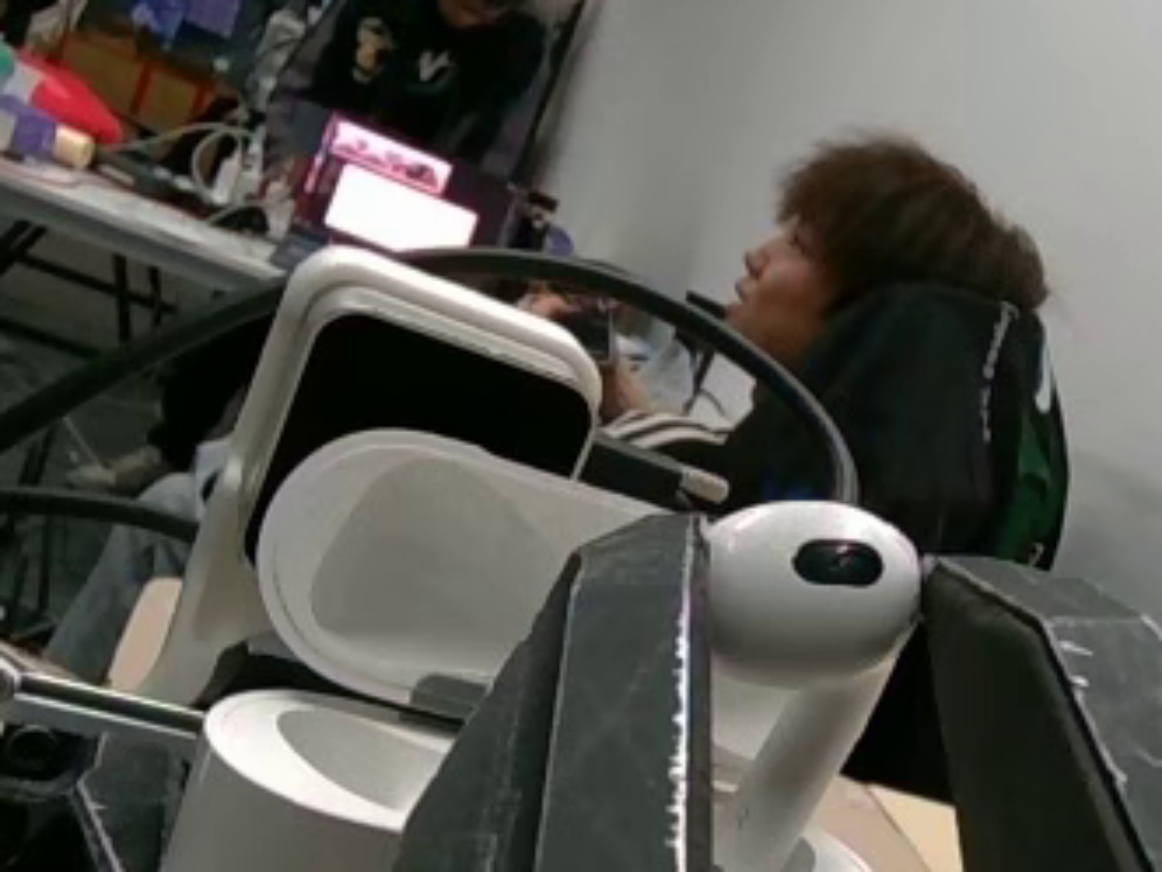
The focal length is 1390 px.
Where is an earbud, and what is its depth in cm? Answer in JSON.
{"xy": [817, 586], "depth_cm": 9.9}
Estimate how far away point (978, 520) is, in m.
1.075
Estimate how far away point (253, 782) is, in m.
0.145
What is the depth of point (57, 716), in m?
0.234
